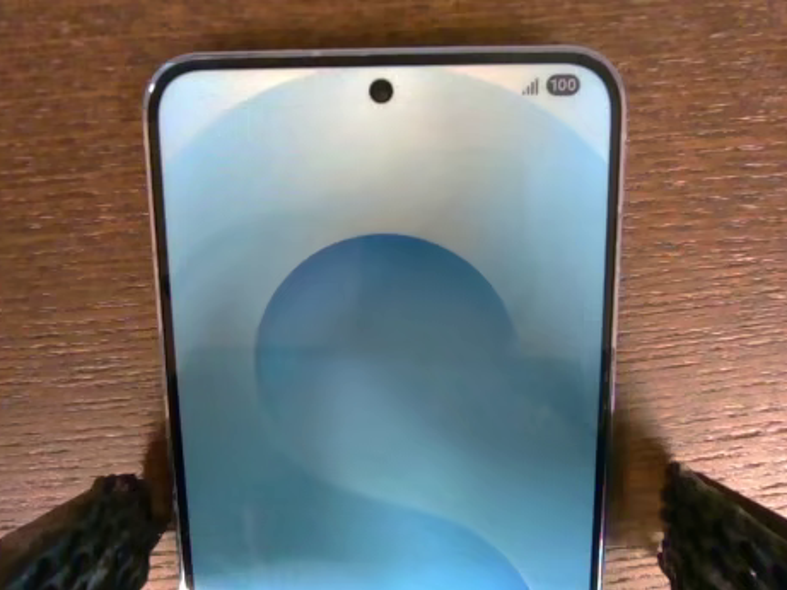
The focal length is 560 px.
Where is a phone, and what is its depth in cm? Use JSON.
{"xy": [386, 179], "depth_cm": 8.2}
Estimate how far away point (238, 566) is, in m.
0.092
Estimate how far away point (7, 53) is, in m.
0.089
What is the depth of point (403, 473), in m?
0.090
